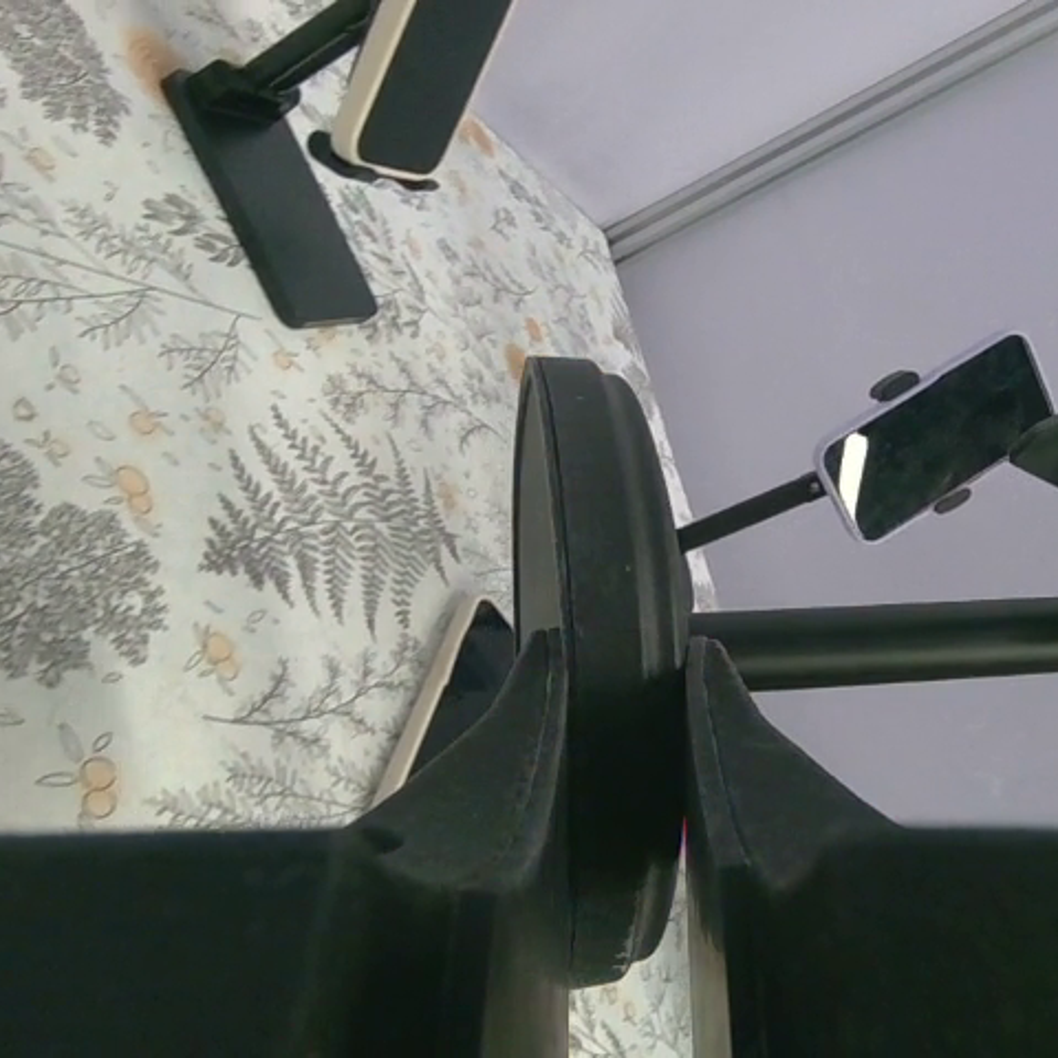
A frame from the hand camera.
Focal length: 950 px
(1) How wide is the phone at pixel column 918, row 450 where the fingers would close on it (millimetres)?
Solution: 69 millimetres.
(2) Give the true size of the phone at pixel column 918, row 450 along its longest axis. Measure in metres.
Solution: 0.149 metres.
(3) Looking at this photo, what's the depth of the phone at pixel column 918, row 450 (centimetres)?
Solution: 57.3 centimetres.
